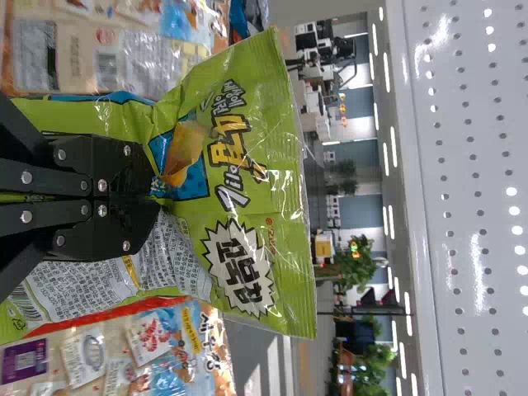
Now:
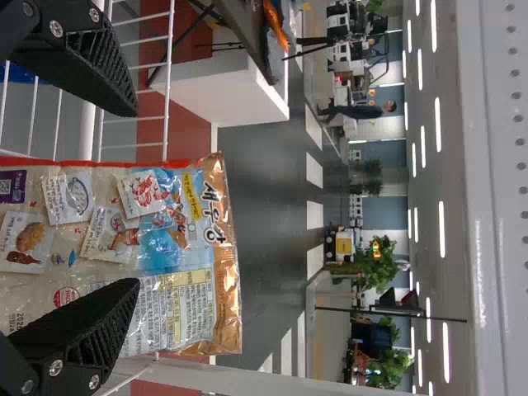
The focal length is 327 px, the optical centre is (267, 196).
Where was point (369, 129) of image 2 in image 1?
[341, 131]
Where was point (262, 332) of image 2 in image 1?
[249, 343]
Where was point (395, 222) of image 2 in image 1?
[371, 219]
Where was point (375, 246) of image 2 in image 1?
[354, 246]
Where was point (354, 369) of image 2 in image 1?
[340, 367]
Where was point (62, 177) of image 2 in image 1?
[77, 337]
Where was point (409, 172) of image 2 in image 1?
[382, 171]
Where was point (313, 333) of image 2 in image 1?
[299, 337]
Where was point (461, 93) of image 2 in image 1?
[411, 247]
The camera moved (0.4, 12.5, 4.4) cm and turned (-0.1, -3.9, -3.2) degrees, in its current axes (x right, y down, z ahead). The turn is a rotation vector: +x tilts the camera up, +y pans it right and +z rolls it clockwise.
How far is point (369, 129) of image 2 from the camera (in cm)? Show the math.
In image 1: (341, 131)
Lens distortion: small
With the camera's turn undone = (341, 131) rotated by (0.1, 3.9, 3.2) degrees = (368, 134)
Disparity in y = 134 - 129 = 5 px, too small to triangulate
Depth ~ 741.7 cm
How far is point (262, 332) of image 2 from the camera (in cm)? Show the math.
In image 1: (249, 343)
Lens distortion: small
With the camera's turn undone = (249, 343) rotated by (0.1, 3.9, 3.2) degrees = (263, 341)
Disparity in y = 341 - 332 = 9 px, too small to triangulate
Depth ~ 353.0 cm
